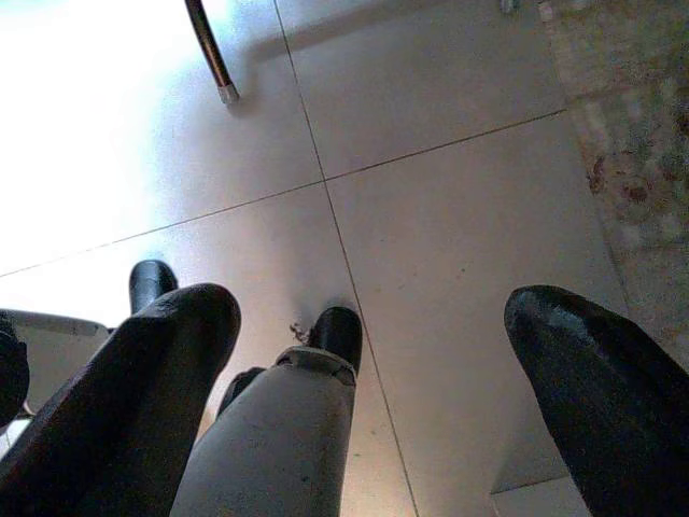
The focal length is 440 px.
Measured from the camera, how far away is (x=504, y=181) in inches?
23.98

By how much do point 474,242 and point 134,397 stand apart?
58.7 centimetres

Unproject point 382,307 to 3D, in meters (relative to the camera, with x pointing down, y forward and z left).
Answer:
(0.076, 0.615, -0.053)

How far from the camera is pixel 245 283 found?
2.056 feet

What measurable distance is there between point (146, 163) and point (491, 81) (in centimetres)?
50.9

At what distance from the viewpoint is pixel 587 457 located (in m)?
0.07

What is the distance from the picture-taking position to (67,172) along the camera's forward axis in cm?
64.3

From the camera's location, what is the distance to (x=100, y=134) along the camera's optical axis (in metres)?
0.64

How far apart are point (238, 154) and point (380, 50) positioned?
25.0 centimetres

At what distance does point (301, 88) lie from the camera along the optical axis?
0.62m

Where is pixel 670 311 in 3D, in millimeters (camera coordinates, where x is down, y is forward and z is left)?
(81, 605, -456)

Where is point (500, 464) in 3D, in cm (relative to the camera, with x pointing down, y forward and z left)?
(29.5, 60.6, -21.7)

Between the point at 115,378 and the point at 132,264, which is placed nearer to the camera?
the point at 115,378

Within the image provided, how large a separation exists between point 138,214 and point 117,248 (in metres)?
0.06

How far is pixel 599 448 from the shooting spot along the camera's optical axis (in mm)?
70

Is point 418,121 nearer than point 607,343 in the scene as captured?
No

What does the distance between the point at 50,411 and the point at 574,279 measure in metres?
0.66

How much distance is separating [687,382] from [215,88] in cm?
66.1

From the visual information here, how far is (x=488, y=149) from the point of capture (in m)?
0.61

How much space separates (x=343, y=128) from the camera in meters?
0.62
